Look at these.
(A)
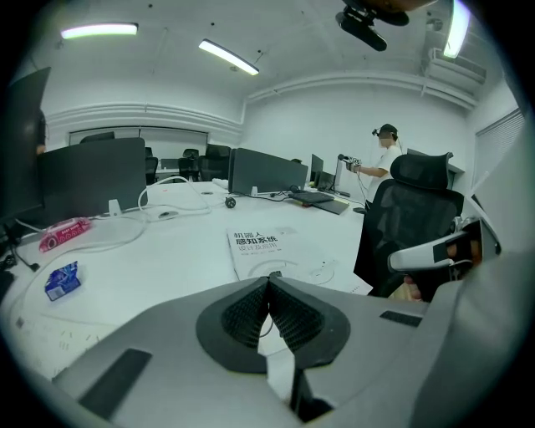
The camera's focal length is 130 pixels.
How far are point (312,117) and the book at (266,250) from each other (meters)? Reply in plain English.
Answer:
About 2.97m.
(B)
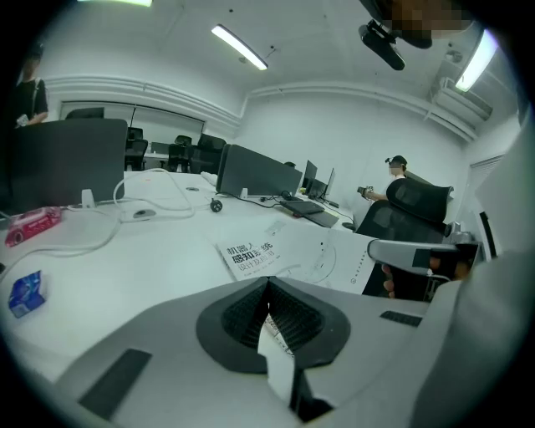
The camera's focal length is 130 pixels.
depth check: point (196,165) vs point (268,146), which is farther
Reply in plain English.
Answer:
Point (268,146).
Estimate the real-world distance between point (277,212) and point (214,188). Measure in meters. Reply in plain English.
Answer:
Roughly 0.42m in a straight line.
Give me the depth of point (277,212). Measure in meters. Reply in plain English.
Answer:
Maybe 0.64m.
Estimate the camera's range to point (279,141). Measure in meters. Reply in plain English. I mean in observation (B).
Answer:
Roughly 2.65m from the viewpoint.
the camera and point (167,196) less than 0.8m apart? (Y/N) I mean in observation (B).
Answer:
Y
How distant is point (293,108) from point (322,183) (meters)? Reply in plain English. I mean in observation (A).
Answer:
About 2.20m, straight-line.
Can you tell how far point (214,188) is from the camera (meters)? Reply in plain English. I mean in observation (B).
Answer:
The depth is 0.73m.
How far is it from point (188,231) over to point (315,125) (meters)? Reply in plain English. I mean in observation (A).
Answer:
Around 2.89m, point to point.
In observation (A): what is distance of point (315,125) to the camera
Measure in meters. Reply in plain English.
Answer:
Approximately 2.14m.
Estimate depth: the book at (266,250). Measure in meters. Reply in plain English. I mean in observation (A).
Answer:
Maybe 0.26m.
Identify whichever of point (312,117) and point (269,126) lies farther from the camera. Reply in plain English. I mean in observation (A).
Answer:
Point (269,126) lies farther out.
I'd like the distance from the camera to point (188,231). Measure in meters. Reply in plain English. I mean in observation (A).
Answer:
The depth is 0.29m.
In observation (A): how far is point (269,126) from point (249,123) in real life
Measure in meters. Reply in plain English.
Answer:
Close to 0.81m.
